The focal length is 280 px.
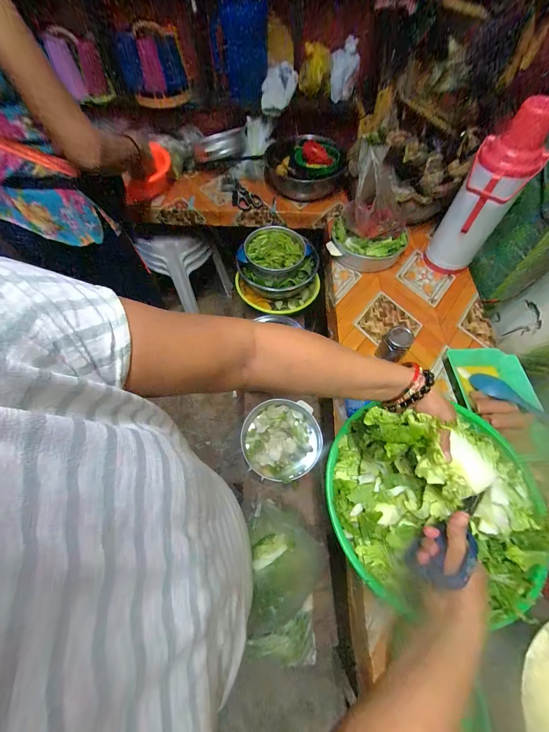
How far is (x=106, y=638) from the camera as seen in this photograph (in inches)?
5.30

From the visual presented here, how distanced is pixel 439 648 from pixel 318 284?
3.142 ft

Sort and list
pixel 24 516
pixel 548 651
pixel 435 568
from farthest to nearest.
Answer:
1. pixel 548 651
2. pixel 435 568
3. pixel 24 516

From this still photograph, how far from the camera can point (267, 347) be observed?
0.995 feet

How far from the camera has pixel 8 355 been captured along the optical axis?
131 mm

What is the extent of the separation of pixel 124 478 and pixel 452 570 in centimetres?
36.0

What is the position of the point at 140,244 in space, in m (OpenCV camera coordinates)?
(-0.595, -0.538, 1.244)

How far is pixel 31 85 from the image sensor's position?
0.556 metres

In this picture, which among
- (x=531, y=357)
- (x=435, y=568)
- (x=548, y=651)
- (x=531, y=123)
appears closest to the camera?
(x=435, y=568)

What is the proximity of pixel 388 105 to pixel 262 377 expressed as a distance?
1181mm

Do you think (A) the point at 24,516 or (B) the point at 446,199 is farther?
(B) the point at 446,199

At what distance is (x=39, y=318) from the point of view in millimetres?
148

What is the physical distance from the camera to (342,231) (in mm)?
840

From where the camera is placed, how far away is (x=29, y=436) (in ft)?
0.445

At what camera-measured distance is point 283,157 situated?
1.094m

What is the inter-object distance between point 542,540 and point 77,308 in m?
0.600

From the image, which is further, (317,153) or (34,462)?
(317,153)

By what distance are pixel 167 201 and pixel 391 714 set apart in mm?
1271

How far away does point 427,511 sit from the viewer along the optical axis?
0.387 metres

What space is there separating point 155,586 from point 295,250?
0.974 m

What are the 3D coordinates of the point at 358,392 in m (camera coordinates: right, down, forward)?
(0.110, 0.034, 0.364)

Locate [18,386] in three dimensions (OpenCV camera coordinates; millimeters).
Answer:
(-123, 10, 135)
